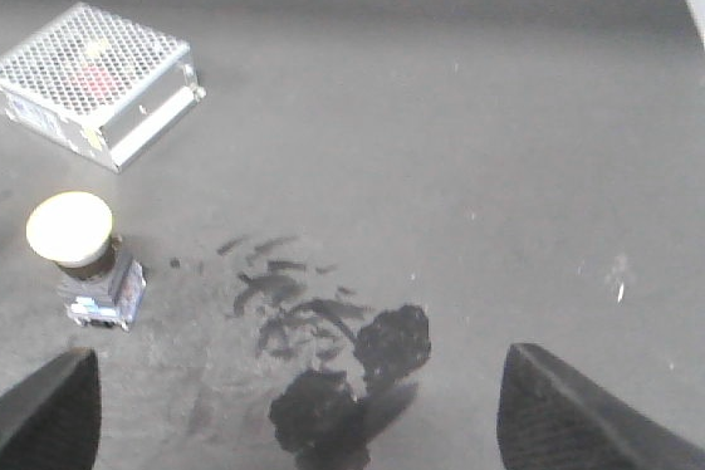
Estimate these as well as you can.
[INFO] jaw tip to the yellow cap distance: 216 mm.
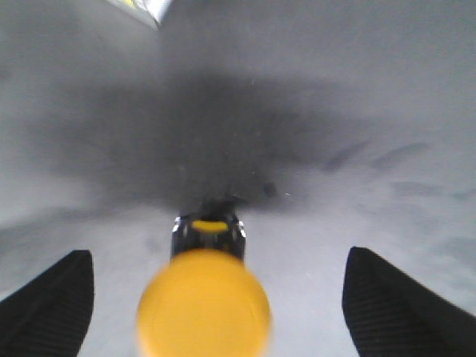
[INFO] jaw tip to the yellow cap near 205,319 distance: 16 mm.
